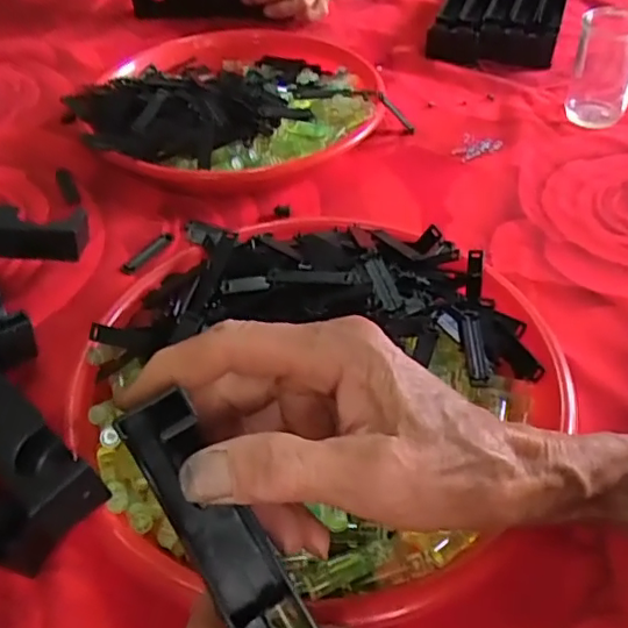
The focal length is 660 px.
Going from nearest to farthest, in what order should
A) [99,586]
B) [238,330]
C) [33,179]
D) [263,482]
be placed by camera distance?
[263,482]
[238,330]
[99,586]
[33,179]

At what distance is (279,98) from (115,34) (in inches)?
11.88

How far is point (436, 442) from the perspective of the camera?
0.210 metres

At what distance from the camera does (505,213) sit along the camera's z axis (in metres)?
0.483

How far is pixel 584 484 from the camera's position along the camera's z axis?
236mm

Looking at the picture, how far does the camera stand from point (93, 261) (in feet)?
1.498

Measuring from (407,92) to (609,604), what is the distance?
0.466m

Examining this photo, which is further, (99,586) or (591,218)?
(591,218)

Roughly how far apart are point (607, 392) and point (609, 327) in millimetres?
54

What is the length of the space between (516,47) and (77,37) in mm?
461

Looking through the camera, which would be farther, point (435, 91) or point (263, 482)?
point (435, 91)

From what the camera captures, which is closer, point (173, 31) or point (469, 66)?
point (469, 66)

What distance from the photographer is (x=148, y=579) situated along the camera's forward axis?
0.890 ft

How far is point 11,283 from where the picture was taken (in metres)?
0.447

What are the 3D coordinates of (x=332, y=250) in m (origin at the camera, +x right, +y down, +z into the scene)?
(0.010, -0.035, 0.369)

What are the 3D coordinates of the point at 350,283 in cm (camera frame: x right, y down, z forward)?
(1.9, -1.6, 34.3)

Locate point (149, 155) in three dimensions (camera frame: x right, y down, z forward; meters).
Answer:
(-0.123, -0.119, 0.493)

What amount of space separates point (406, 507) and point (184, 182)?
0.346 metres

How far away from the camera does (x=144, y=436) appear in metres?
0.238

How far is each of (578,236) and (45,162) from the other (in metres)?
0.427

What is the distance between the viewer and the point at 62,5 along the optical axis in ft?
2.630

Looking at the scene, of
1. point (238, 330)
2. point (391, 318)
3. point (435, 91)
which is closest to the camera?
point (238, 330)

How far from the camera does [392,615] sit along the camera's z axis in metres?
0.259
